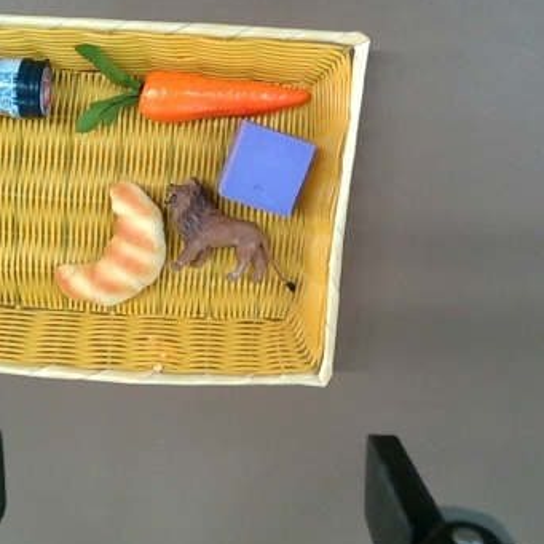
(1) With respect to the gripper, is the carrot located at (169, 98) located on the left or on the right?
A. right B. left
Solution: B. left
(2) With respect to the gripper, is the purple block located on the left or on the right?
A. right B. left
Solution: A. right
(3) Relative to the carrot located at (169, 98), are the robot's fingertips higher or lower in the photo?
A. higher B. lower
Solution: B. lower
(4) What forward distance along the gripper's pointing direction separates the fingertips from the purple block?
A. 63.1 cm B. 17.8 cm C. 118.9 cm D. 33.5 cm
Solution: D. 33.5 cm
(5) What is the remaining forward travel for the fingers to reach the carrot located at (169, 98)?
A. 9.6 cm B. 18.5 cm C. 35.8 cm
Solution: C. 35.8 cm
